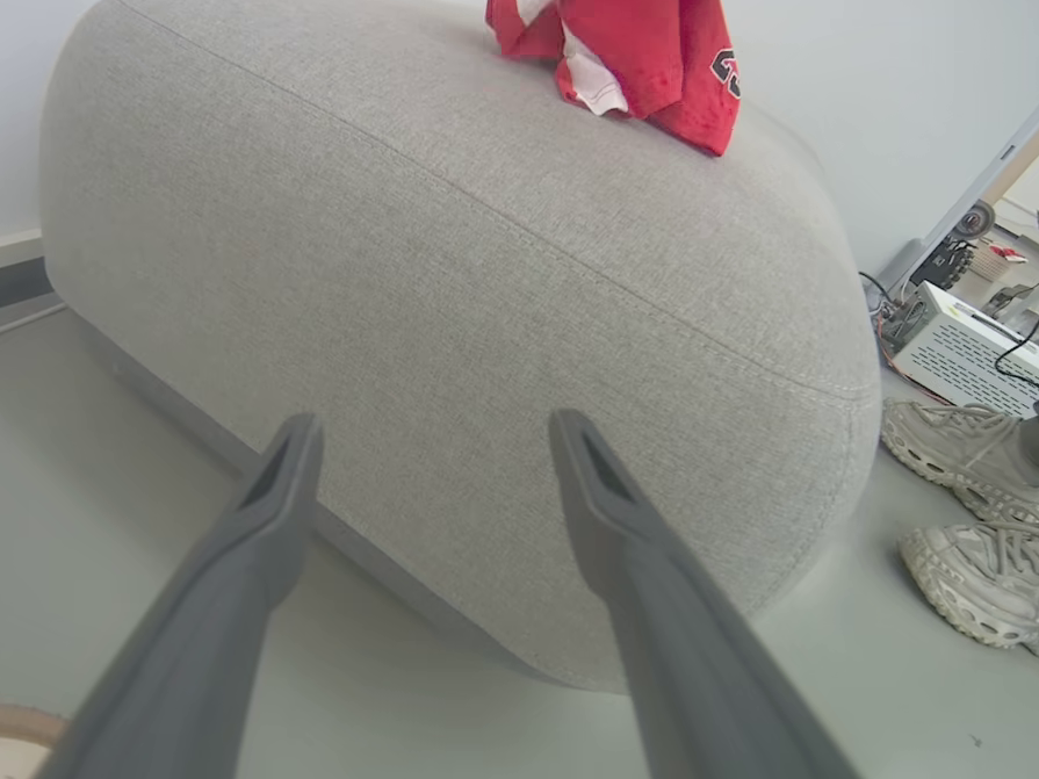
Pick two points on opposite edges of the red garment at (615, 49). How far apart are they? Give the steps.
Real size ≈ 13.6 cm
Opposite edges: (502, 49), (731, 49)
Apparent size = 731 - 502 = 229 px
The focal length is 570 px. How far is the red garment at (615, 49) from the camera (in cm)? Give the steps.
Distance from the camera = focal length · real size / apparent size = 570 · 13.6 / 229 = 33.9 cm
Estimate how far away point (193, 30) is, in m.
0.317
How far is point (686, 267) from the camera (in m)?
0.263
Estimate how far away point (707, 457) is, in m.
0.251
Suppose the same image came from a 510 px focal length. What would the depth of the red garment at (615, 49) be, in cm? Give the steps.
Distance from the camera = focal length · real size / apparent size = 510 · 13.6 / 229 = 30.3 cm
